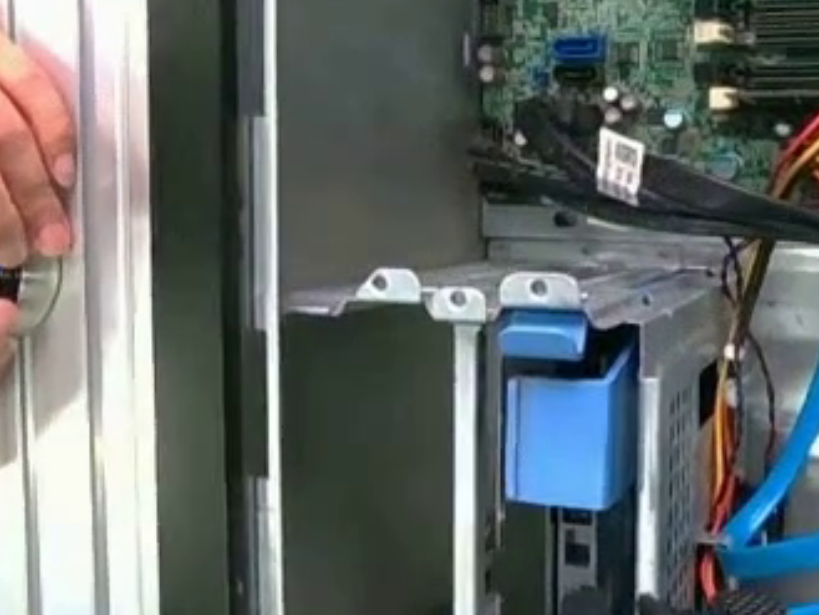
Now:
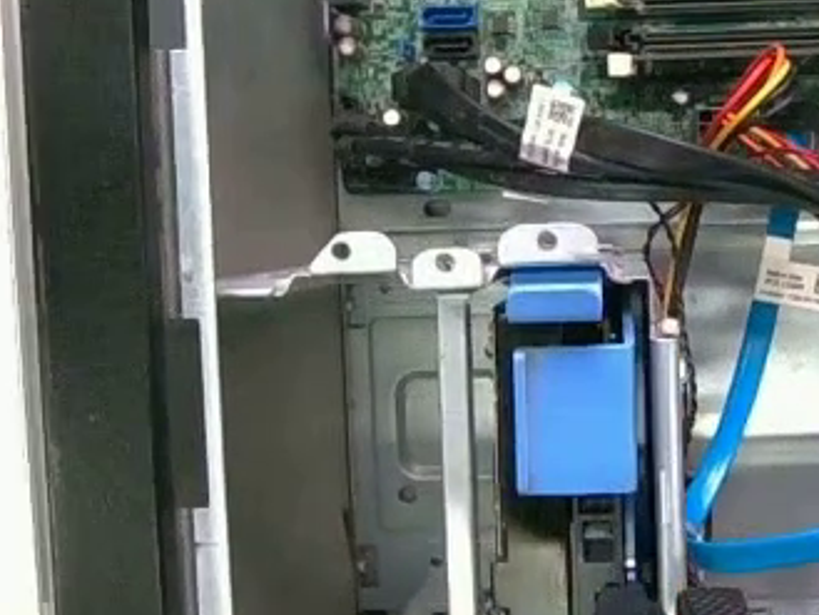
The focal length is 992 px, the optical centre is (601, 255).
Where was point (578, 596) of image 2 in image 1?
[558, 595]
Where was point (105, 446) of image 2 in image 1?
[193, 424]
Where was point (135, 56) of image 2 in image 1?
[224, 122]
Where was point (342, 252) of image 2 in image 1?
[380, 284]
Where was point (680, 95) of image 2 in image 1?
[782, 127]
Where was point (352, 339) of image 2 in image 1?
hidden
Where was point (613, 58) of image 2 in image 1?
[715, 92]
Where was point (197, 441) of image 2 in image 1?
[262, 427]
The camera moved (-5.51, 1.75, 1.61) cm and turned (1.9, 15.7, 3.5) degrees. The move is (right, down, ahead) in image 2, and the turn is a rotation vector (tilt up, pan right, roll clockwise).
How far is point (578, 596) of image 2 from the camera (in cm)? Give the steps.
Same point in image 1: (558, 595)
Lens distortion: small
Corrected for the turn = (558, 595) rotated by (-1.9, -15.7, -3.5) degrees = (297, 661)
Shift in x = 297 − 578 = -281 px
Pixels from centre = 297 − 601 = -304 px
Depth = (focal length × move right − pixels from centre × move ahead) ÷ shift = (992 × (-5.51) − (-304) × 1.61) ÷ (-281) = (-5465.92 − (-489.44)) ÷ (-281) = -4976.48 ÷ (-281) = 17.7 cm
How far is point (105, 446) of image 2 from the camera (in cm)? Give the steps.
Same point in image 1: (193, 424)
Lens distortion: small
Corrected for the turn = (193, 424) rotated by (-1.9, -15.7, -3.5) degrees = (-165, 529)
Shift in x = -165 − 105 = -270 px
Pixels from centre = -165 − 601 = -766 px
Depth = (focal length × move right − pixels from centre × move ahead) ÷ shift = (992 × (-5.51) − (-766) × 1.61) ÷ (-270) = (-5465.92 − (-1233.26)) ÷ (-270) = -4232.66 ÷ (-270) = 15.7 cm
